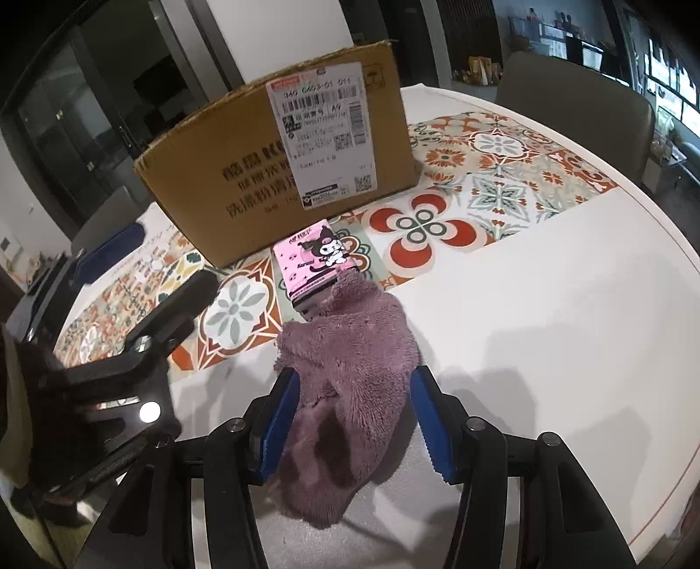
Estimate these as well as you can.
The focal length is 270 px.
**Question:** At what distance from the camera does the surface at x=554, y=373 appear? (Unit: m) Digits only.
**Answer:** 0.13

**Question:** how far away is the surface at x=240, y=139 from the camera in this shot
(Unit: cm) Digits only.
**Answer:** 17

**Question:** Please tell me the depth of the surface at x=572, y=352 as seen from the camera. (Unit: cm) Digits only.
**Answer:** 13

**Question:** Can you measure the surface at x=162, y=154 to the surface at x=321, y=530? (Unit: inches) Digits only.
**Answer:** 11

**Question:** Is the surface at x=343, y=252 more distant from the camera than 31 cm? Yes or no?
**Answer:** no

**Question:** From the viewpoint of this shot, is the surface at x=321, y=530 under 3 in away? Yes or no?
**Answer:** no

